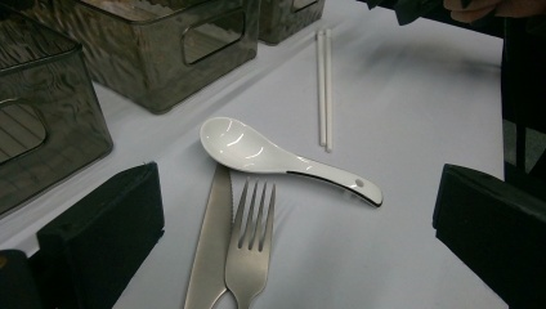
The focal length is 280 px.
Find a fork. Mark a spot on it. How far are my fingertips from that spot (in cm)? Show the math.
Where the fingertips would meet: at (296, 173), depth: about 11.4 cm
Fork: at (247, 262), depth: about 15.6 cm
Forward = object depth - fingertip depth = 15.6 - 11.4 = 4.2 cm
Right of the fingertips: about -2.4 cm
Down from the fingertips: about 5.3 cm
Total distance = sqrt(forward^2 + right^2 + down^2) = sqrt(4.2^2 + (-2.4)^2 + 5.3^2) = 7.2 cm
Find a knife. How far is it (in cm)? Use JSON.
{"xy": [207, 283], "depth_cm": 14.5}
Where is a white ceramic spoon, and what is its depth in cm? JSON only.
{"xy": [233, 143], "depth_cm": 20.6}
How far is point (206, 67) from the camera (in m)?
0.257
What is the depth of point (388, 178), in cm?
21.3
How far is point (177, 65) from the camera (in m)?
0.225
